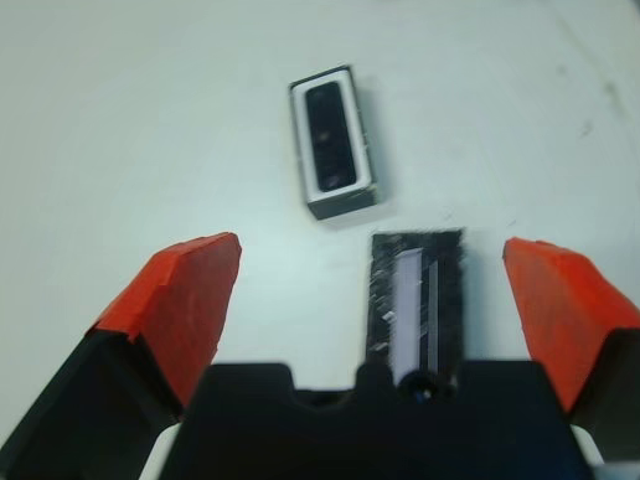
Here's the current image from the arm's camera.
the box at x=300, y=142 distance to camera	25.9 cm
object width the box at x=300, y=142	4.7 cm
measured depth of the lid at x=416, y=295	19.9 cm
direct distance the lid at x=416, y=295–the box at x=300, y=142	14.0 cm
